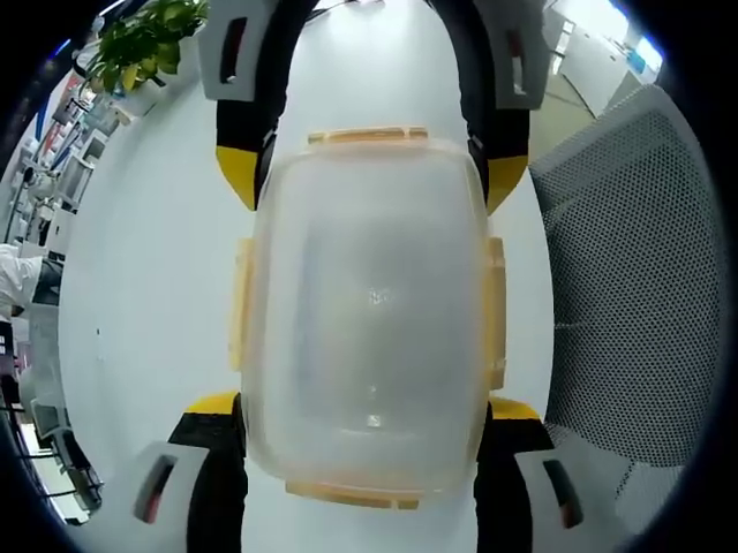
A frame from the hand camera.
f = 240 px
Input: depth of the white table at [162, 266]
Roughly is fine. Answer in a sentence.
Output: The image puts the white table at [162, 266] at a depth of 21 cm.
Input: Please estimate how far the spot at [520, 210] lies from the white table at [162, 266]. Roughly is fine. Answer in a sentence.
Output: Going straight from the spot at [520, 210] to the white table at [162, 266] covers 38 cm.
Input: the depth at the spot at [399, 76]? Roughly is fine. Answer in a sentence.
Output: Looking through the camera, the spot at [399, 76] is about 21 cm away.
Input: The spot at [506, 110] and the spot at [510, 323]: which is further from the camera? Answer in a sentence.
Output: Between the spot at [506, 110] and the spot at [510, 323], the more distant from the lens is the spot at [510, 323].
Input: Estimate depth: the spot at [382, 206]. Roughly is fine. Answer in a sentence.
Output: By my estimate, the spot at [382, 206] is 14 cm from the camera.
